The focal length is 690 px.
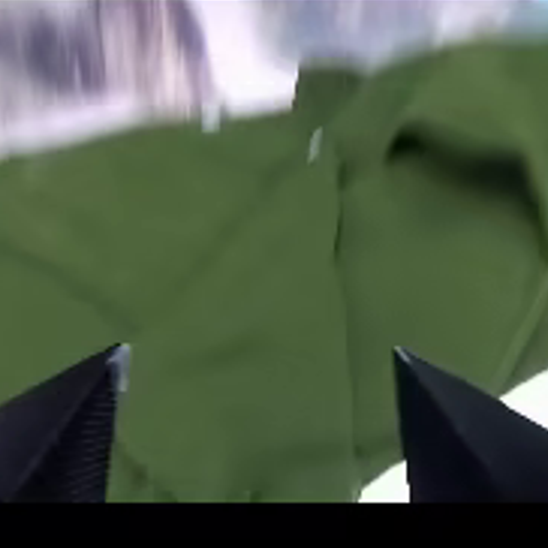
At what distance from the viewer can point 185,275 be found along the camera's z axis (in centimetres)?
35.3

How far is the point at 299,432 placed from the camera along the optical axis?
0.326 m

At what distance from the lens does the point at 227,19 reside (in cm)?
46.1

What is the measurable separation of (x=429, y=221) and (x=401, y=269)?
3.0cm

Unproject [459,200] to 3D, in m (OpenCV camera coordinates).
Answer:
(0.097, -0.038, 0.364)

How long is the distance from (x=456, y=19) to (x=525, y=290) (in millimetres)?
182

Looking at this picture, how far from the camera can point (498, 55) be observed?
14.74 inches

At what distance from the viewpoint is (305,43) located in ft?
1.461

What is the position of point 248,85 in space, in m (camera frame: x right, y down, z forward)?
(-0.017, -0.121, 0.446)

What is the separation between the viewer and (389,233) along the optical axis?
1.183 ft

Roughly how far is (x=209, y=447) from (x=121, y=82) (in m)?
0.263

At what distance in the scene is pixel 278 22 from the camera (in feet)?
1.486

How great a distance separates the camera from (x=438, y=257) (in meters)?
0.355

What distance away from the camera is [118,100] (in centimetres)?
46.2

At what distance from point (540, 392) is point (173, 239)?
0.702ft

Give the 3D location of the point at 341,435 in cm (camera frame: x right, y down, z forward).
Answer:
(3.2, 7.6, 32.5)

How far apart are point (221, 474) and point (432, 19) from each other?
0.300 metres

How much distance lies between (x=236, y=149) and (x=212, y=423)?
150mm
